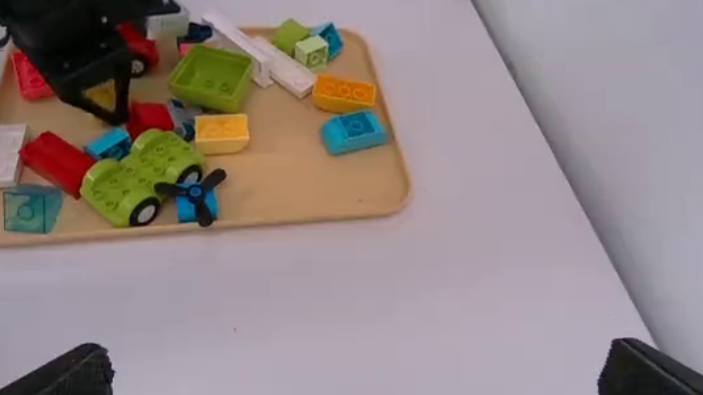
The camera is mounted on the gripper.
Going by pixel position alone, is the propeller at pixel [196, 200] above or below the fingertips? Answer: Above.
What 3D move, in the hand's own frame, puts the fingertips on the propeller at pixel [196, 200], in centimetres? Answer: Left 13.5 cm, down 12.6 cm, forward 30.5 cm.
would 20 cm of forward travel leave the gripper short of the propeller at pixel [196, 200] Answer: Yes.
